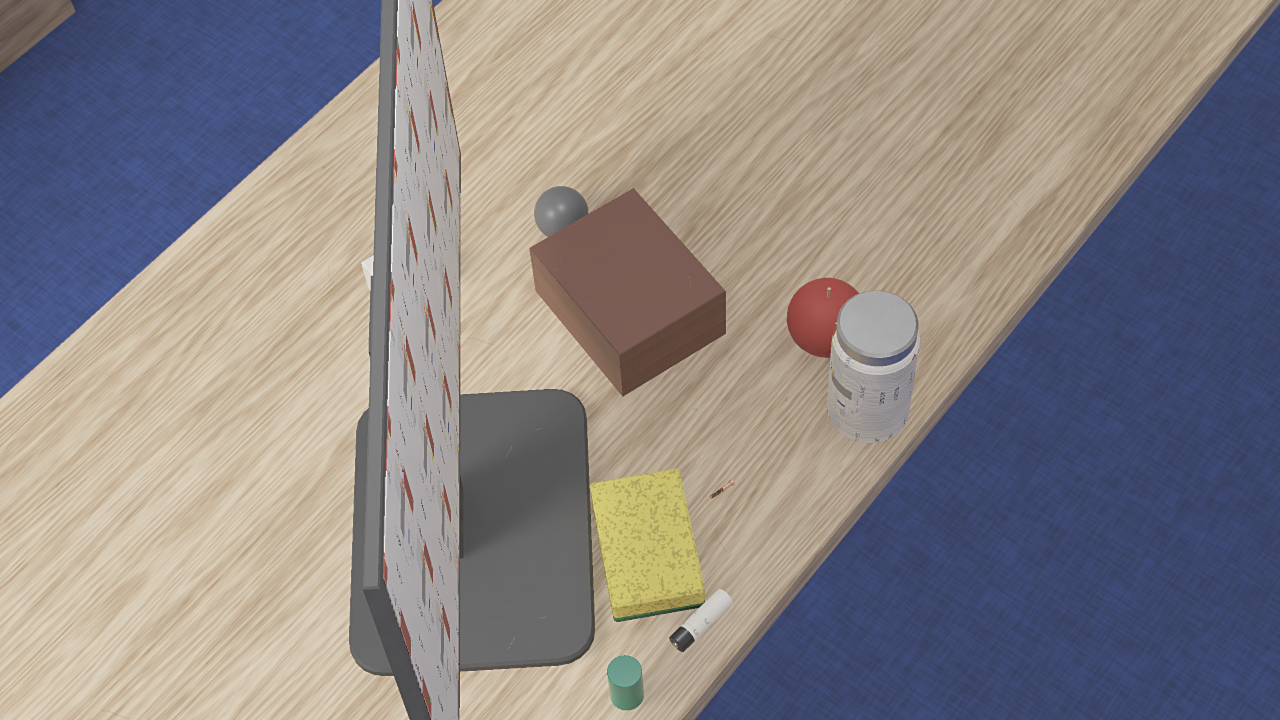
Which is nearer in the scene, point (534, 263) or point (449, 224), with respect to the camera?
point (449, 224)

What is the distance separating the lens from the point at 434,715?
3.493ft

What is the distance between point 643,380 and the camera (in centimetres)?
144.6

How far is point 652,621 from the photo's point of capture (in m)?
1.35

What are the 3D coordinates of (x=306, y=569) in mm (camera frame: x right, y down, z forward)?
(-237, 149, 1378)

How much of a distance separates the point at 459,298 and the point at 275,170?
0.979 ft

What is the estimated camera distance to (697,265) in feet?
4.71

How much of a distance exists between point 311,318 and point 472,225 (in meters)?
0.15

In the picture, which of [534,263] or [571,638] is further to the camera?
[534,263]

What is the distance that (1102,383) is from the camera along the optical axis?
225.6 centimetres

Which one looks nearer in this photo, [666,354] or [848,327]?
[848,327]

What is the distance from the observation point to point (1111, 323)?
2300 millimetres

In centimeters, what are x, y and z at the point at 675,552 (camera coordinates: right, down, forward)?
(2.5, 13.3, 134.5)

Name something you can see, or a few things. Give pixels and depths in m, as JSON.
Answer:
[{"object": "monitor", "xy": [418, 436], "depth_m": 1.070}, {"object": "jar", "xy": [872, 366], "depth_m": 1.331}]

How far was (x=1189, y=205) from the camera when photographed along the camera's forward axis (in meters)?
2.39

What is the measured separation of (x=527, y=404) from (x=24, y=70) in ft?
4.68

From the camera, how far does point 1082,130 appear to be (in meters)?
1.57

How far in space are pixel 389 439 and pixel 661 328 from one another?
18.88 inches
